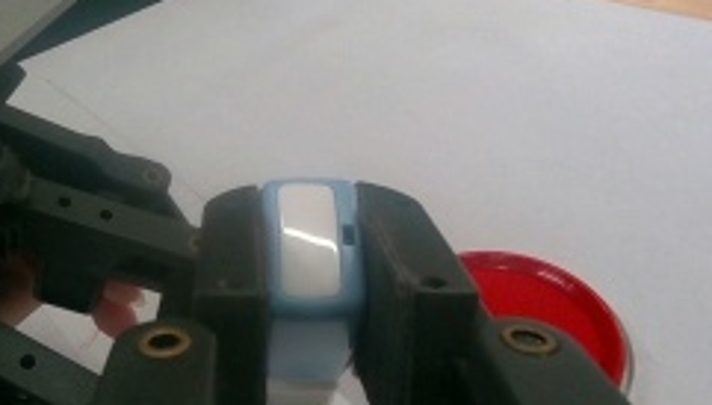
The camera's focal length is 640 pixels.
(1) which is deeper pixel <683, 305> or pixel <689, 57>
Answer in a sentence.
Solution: Between pixel <683, 305> and pixel <689, 57>, the greater distance from the camera belongs to pixel <689, 57>.
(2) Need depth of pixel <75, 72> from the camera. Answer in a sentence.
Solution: Pixel <75, 72> appears at a camera distance of 42.7 cm.
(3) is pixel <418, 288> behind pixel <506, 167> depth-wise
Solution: no
